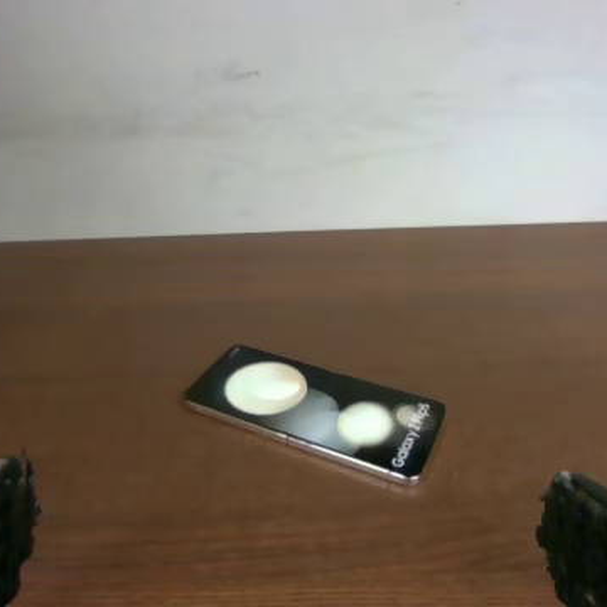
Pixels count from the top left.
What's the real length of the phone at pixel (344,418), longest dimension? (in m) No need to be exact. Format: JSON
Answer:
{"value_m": 0.16}
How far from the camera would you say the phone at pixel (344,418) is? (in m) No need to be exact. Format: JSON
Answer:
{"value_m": 0.35}
